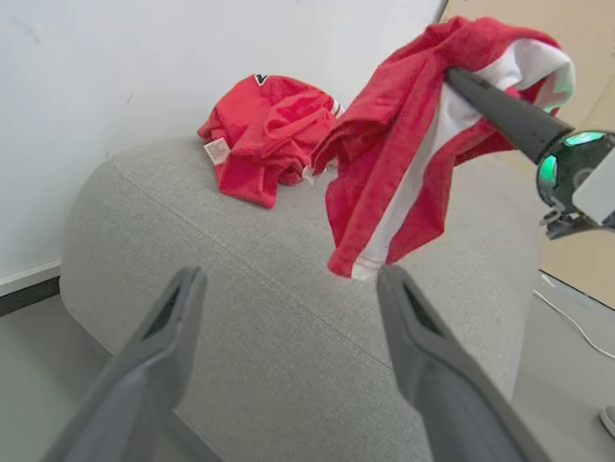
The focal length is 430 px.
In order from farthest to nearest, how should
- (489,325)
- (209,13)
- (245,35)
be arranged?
(245,35), (209,13), (489,325)

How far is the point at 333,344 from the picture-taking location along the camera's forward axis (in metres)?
0.40

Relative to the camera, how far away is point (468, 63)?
27.7 cm

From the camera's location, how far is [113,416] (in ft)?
0.22

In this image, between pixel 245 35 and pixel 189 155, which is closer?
pixel 189 155

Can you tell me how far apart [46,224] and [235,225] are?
1.215 feet

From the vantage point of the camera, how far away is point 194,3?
665mm

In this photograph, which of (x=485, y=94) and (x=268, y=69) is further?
(x=268, y=69)

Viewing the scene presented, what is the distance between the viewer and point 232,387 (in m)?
0.43

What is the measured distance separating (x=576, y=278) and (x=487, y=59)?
5.381ft

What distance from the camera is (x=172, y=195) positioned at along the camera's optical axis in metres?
0.48

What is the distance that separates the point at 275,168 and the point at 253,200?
0.05 m

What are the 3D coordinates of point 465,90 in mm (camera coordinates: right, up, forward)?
(98, 88, 275)

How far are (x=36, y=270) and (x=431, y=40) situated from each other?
66.6cm

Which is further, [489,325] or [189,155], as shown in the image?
[189,155]

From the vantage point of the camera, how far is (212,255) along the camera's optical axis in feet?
1.46

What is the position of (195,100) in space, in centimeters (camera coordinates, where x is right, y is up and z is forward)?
(-20.6, 23.8, 77.5)

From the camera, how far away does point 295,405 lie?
0.40 meters

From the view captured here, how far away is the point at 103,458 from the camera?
0.196 ft

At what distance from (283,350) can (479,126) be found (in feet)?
0.84

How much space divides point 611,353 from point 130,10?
61.00 inches

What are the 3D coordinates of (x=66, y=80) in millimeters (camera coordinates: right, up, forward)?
(-321, 201, 550)

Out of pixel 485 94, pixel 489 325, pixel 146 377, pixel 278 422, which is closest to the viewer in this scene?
pixel 146 377
